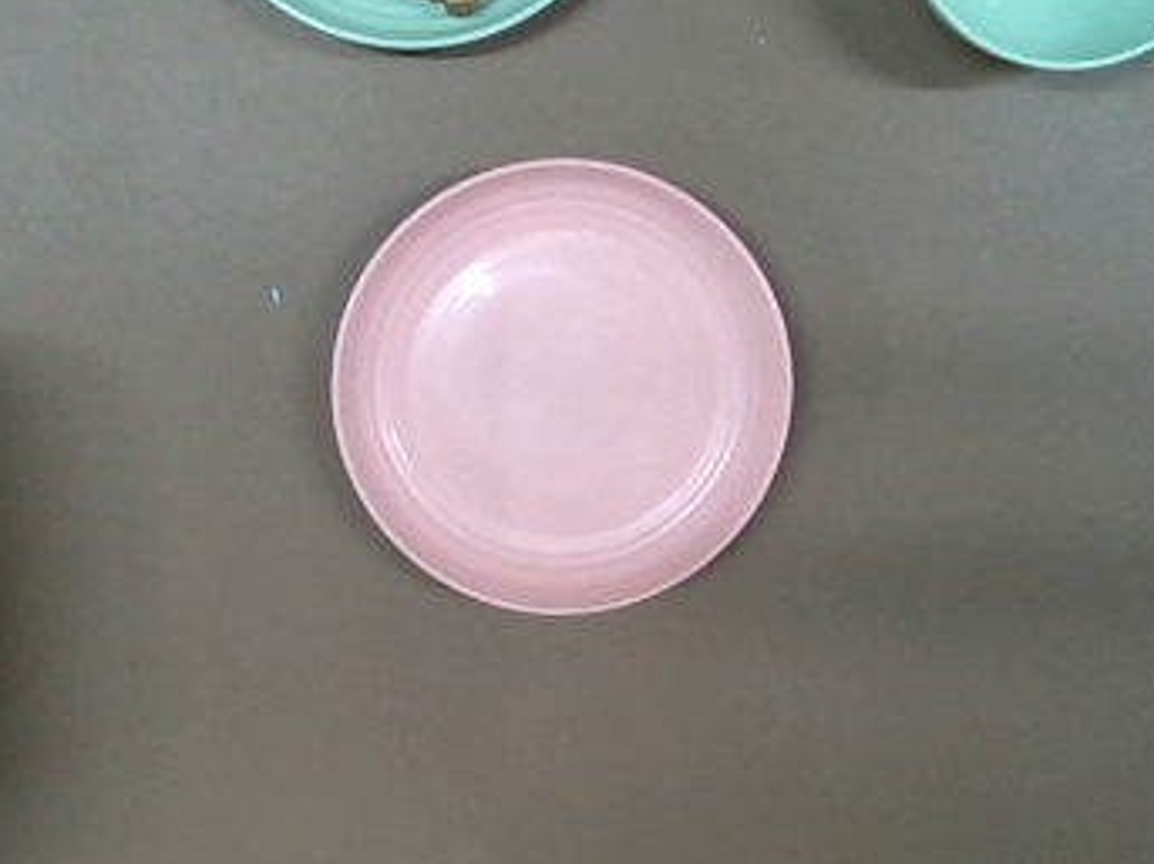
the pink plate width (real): 19.9 cm
